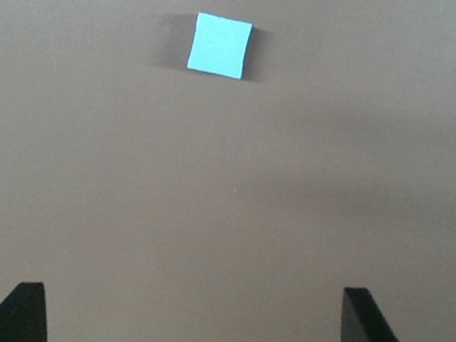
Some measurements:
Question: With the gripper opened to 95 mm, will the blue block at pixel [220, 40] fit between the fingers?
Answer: yes

